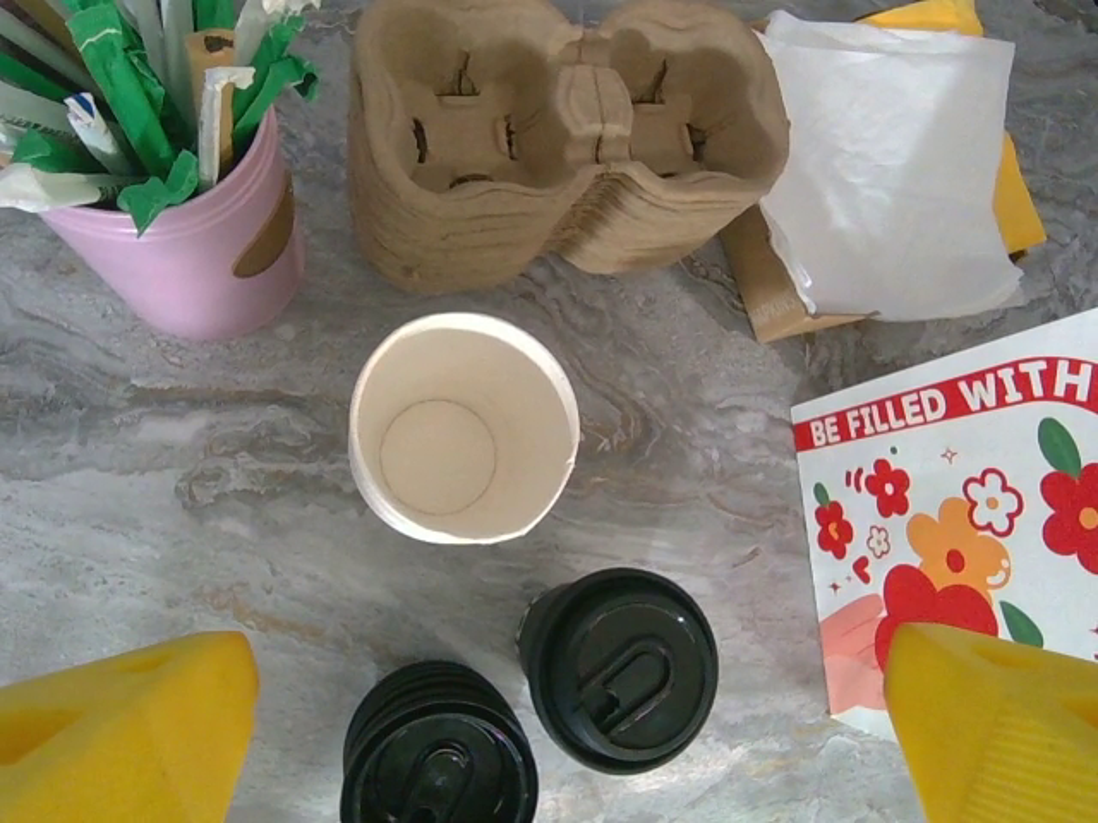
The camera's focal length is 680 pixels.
Estimate the black lid at (623,676)'s real width, not how big it looks in the image.
Answer: 8.1 cm
Please compare the black lid at (623,676) and the brown pulp cup carrier and say which is nearer to the camera.
Answer: the black lid
